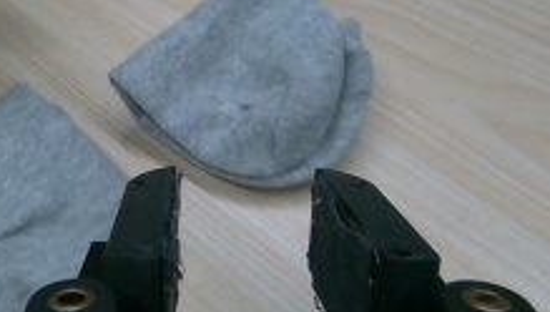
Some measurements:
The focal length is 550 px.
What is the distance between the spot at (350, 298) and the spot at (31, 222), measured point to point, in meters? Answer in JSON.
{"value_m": 0.116}

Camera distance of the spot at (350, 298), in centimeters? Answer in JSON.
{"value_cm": 8.3}

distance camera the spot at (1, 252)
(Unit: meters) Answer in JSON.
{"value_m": 0.154}

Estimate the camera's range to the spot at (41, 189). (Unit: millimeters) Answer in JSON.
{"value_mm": 161}

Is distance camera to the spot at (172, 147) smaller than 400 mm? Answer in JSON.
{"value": true}

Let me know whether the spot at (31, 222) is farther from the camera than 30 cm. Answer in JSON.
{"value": false}

